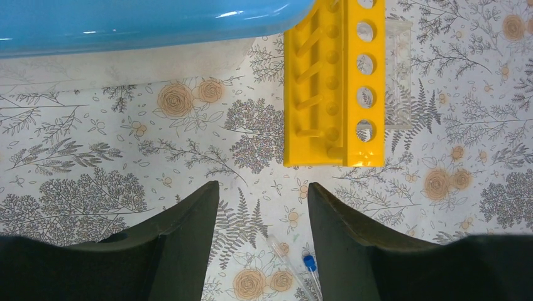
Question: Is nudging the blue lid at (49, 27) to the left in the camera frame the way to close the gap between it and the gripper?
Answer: no

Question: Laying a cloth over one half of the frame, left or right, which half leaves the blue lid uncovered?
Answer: right

